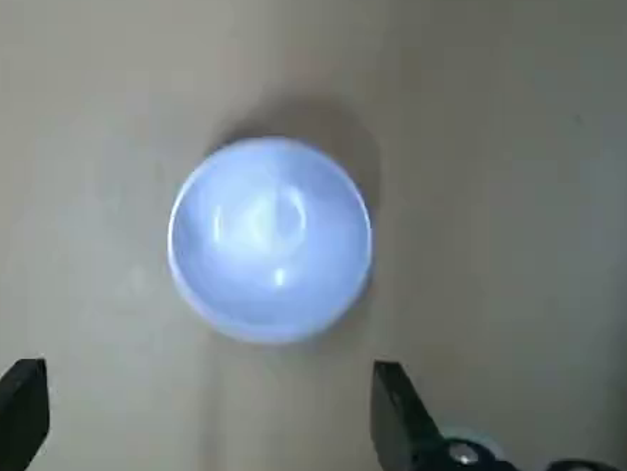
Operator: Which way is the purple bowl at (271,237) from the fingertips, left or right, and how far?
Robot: Right by 2.6 centimeters.
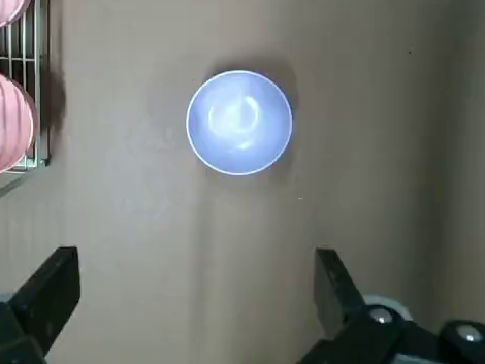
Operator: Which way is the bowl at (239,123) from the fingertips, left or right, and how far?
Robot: Right by 2.8 centimeters.
